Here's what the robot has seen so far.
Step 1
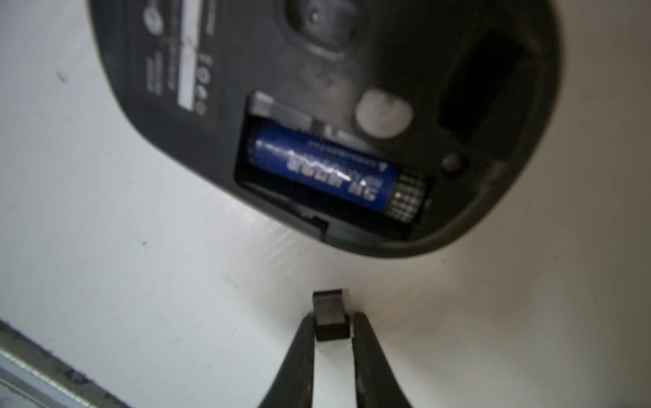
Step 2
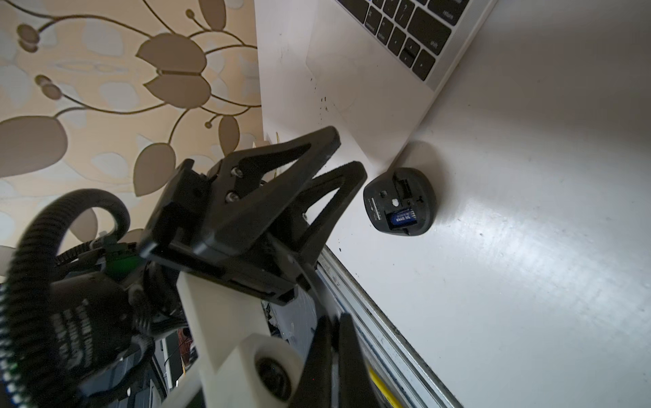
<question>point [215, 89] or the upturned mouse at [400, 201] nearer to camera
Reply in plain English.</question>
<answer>Of the two, point [215, 89] and the upturned mouse at [400, 201], the one nearest the camera is the upturned mouse at [400, 201].</answer>
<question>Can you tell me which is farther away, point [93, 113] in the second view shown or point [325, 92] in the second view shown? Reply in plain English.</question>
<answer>Of point [93, 113] in the second view shown and point [325, 92] in the second view shown, the one sitting further away is point [93, 113] in the second view shown.</answer>
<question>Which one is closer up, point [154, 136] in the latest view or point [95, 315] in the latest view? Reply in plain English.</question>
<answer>Depth-wise, of point [154, 136] in the latest view and point [95, 315] in the latest view, the nearer is point [95, 315] in the latest view.</answer>
